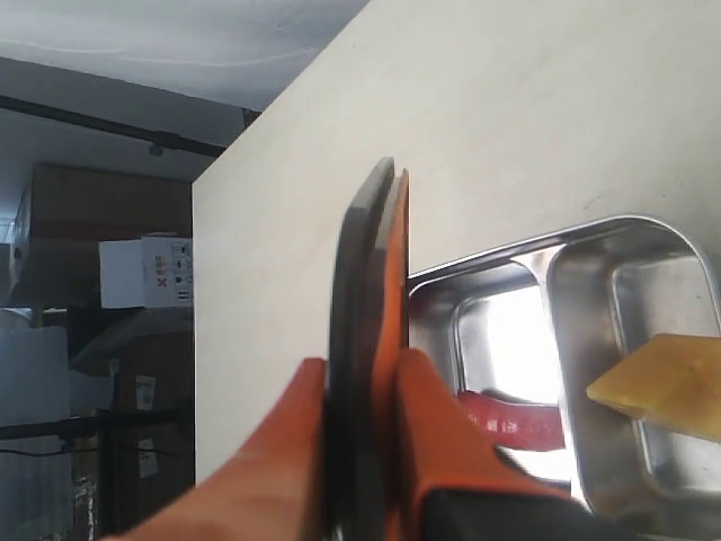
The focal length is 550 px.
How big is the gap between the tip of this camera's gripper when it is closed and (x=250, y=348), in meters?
0.618

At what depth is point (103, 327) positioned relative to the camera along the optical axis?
1.578 meters

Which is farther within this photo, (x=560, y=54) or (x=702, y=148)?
(x=560, y=54)

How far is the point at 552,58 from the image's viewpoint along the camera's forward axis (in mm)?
376

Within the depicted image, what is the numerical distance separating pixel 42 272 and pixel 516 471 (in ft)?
6.243

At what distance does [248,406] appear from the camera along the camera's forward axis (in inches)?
27.77

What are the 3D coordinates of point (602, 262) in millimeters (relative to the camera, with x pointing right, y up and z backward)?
(136, -9, -312)

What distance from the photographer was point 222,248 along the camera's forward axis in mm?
820

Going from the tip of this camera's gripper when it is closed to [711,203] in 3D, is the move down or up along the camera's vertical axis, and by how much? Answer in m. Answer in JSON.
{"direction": "up", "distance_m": 0.056}

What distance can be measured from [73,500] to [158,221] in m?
0.832

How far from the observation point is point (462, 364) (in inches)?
16.45

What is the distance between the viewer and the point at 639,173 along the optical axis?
32.0 centimetres

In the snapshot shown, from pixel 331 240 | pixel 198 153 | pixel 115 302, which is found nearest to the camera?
pixel 331 240

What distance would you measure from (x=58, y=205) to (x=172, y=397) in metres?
0.642

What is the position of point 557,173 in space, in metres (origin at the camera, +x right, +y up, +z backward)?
(0.129, 0.048, -0.363)

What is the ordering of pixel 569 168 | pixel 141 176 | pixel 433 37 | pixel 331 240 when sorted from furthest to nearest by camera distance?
pixel 141 176 → pixel 331 240 → pixel 433 37 → pixel 569 168

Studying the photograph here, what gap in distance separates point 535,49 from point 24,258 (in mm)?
1632

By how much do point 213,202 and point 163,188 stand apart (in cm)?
98.3

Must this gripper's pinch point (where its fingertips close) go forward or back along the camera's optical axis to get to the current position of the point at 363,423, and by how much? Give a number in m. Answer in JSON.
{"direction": "back", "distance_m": 0.030}

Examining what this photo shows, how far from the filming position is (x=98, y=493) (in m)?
1.619

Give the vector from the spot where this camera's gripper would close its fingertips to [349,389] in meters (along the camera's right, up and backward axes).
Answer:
(-0.003, 0.010, 0.029)

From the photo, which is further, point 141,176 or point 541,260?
point 141,176

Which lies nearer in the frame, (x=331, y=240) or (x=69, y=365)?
(x=331, y=240)

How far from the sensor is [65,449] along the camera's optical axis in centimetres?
139.9

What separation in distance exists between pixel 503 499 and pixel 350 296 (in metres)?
0.041

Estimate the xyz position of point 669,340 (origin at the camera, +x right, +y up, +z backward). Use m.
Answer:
(0.162, -0.049, -0.292)

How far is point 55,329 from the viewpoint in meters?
1.807
